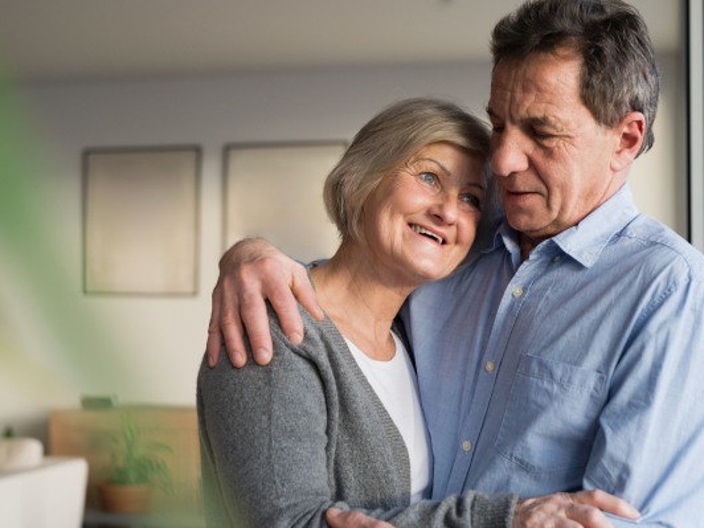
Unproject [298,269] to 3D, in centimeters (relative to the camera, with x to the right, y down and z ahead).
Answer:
(-9, 1, 108)

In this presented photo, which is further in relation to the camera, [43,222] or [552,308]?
[552,308]

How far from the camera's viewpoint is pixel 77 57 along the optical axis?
3987mm

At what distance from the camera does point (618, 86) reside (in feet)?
3.46

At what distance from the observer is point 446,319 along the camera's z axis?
4.08ft

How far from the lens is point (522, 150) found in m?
1.09

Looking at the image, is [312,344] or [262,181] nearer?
[312,344]

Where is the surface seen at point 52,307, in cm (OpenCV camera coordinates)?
(-28, 4, 64)

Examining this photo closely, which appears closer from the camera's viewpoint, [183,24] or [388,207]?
[388,207]

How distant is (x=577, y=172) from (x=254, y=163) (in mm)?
3218

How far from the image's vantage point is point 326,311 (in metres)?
1.13

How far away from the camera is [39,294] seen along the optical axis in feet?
1.74

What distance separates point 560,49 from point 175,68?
3.44 metres

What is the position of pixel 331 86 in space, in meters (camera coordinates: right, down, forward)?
(-0.12, -1.04, 3.96)

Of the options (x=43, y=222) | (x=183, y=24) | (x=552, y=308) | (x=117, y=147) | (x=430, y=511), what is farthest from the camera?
(x=117, y=147)

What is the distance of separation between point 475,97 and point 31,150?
3338mm

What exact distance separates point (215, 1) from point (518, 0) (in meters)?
1.46

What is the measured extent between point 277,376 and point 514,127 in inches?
21.9

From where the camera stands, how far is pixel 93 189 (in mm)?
4464

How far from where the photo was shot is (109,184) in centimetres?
444

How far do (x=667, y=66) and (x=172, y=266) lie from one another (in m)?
3.03

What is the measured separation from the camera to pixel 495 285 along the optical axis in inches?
47.5

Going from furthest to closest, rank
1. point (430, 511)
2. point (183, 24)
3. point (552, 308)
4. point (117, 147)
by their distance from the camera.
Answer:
1. point (117, 147)
2. point (183, 24)
3. point (552, 308)
4. point (430, 511)
